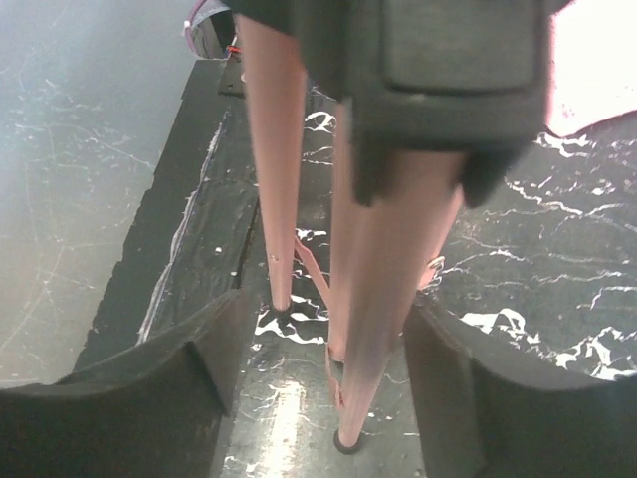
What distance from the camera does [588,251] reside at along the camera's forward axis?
354mm

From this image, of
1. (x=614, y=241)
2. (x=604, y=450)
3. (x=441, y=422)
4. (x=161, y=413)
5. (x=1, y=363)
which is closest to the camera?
(x=604, y=450)

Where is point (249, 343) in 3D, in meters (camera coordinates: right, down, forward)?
(-0.057, 0.087, 0.360)

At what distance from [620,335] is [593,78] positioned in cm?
26.5

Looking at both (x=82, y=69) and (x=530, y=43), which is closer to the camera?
(x=530, y=43)

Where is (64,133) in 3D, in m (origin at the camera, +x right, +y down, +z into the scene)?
(-0.292, -0.121, 0.501)

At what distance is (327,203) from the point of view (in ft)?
1.34

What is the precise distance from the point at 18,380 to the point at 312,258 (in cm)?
27.2

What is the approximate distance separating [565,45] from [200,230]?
16.98 inches

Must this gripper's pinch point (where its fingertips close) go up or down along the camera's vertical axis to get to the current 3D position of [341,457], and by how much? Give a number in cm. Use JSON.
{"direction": "down", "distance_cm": 13.8}

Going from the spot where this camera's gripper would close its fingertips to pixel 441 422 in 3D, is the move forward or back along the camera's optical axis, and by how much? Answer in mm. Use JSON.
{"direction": "back", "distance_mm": 44}

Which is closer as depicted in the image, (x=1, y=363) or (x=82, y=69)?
(x=1, y=363)

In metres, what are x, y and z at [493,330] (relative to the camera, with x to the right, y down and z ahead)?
(0.138, 0.072, 0.336)

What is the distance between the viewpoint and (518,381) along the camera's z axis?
0.07 m

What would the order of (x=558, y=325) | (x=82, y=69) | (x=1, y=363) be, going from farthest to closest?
(x=82, y=69) > (x=1, y=363) > (x=558, y=325)

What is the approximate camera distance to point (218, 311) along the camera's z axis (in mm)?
123

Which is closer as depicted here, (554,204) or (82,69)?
(554,204)

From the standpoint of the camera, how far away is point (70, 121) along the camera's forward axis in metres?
0.51

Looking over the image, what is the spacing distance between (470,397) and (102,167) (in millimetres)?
478

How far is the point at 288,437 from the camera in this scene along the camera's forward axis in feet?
1.06

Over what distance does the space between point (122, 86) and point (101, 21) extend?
5.71 inches

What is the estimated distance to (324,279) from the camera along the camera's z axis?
37.3 cm

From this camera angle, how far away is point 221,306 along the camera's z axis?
0.421 feet

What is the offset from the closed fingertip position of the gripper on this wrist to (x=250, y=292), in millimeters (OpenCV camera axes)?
(-62, 27, 234)

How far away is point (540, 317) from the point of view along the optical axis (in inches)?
13.22

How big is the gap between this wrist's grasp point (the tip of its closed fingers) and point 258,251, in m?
0.26

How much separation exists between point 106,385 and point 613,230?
0.41 meters
